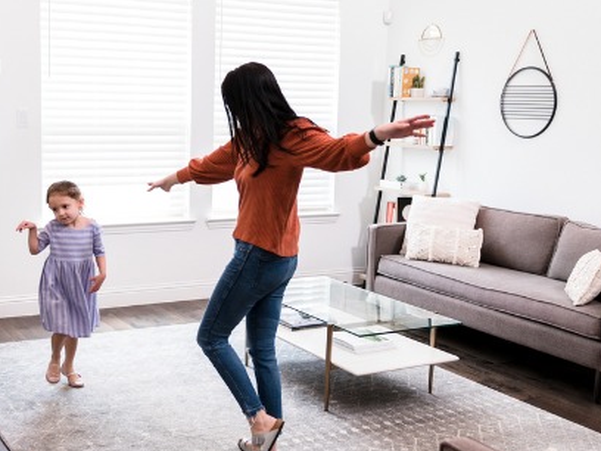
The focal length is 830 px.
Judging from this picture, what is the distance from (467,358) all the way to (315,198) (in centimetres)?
205

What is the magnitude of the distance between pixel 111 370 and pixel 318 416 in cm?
111

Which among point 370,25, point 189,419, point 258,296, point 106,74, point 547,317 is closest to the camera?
point 258,296

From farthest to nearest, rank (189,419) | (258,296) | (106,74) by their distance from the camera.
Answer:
(106,74) > (189,419) > (258,296)

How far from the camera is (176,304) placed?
18.3ft

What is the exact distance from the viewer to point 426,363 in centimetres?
383

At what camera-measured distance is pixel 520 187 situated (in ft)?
18.1

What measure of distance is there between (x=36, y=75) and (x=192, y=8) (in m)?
1.18

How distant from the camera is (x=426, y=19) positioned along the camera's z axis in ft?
20.0

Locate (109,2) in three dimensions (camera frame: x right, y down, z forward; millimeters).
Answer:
(-1212, -1422, 5199)

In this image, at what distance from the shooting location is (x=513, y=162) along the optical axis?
18.2 feet

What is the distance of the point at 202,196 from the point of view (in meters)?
5.75

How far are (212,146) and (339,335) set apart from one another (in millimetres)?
2147

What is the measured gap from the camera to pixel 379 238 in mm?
5377

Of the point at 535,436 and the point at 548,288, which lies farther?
the point at 548,288

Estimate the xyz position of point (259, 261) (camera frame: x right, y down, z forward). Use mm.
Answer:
(-139, 122, 2836)

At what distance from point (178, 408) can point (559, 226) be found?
258 centimetres

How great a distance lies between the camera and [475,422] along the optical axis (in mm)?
3679

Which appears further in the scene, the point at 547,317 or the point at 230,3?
the point at 230,3

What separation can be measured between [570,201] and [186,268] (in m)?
2.49

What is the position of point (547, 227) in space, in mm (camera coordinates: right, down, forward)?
(1422, 11, 5038)

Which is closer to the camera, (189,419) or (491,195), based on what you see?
(189,419)

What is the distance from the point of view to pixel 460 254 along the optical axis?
511cm
